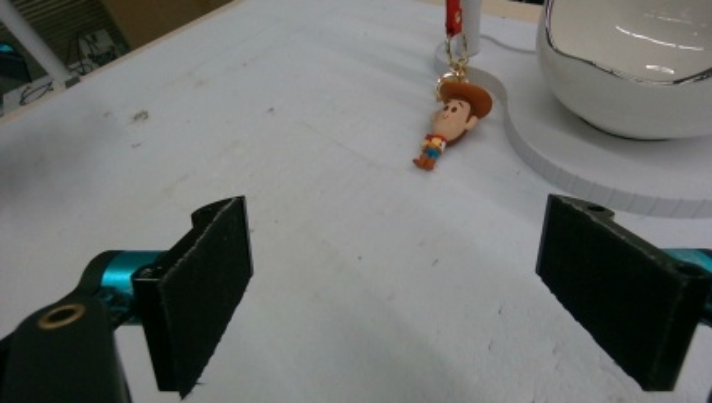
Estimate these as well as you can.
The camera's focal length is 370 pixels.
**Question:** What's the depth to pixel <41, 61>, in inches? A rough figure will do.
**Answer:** The estimated depth of pixel <41, 61> from the camera is 67 inches.

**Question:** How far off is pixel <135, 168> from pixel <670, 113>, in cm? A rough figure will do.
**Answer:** The estimated distance from pixel <135, 168> to pixel <670, 113> is 38 centimetres.

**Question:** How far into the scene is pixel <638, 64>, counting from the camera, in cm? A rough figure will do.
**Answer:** In this image, the depth of pixel <638, 64> is roughly 25 centimetres.

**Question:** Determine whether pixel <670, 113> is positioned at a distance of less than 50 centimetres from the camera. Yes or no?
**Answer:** Yes.

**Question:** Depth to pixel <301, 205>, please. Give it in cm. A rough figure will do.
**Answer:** Along the camera's viewing axis, pixel <301, 205> is 26 centimetres out.

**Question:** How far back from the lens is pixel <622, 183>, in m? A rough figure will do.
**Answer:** Pixel <622, 183> has a depth from the camera of 0.20 metres.

